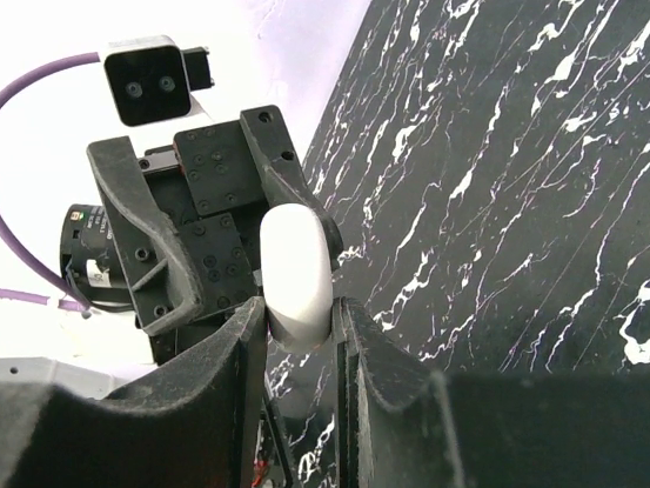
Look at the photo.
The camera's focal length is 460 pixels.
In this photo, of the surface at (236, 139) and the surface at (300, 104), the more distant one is the surface at (300, 104).
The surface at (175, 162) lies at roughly 246 mm from the camera.
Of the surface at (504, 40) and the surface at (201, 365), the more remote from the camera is the surface at (504, 40).
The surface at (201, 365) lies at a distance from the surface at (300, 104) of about 682 mm.
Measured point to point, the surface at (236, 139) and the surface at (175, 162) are 36 mm apart.
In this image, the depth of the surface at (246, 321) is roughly 116 mm.
